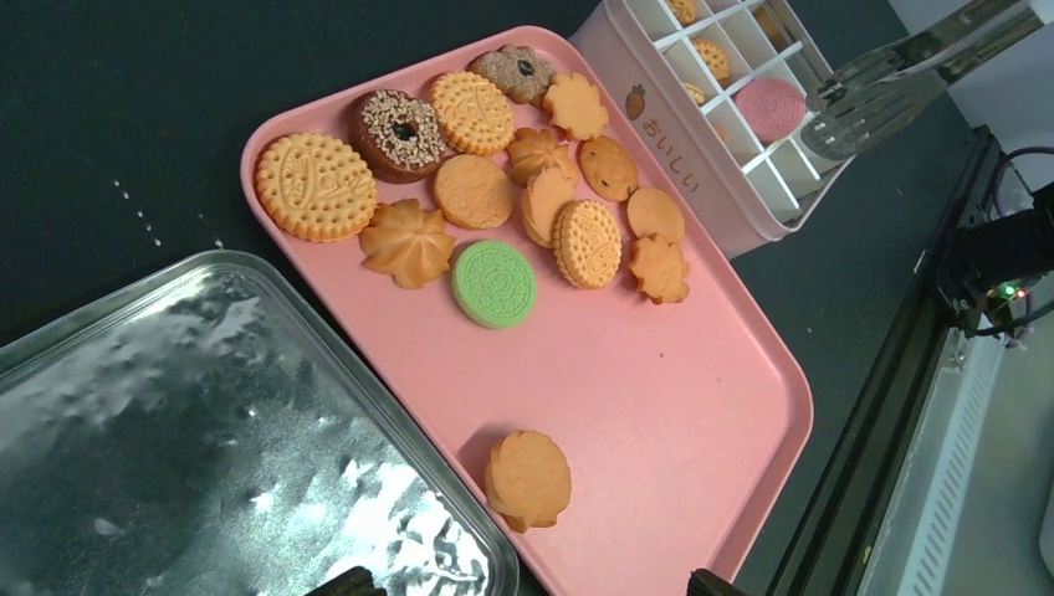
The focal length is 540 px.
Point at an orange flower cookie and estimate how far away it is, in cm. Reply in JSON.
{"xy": [576, 108], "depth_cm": 31.2}
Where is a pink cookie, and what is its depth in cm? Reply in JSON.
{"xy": [769, 102], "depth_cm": 36.0}
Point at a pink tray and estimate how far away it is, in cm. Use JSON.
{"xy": [664, 388], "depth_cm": 30.0}
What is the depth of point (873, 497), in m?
0.360
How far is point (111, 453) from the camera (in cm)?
17.0
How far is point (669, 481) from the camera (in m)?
0.284
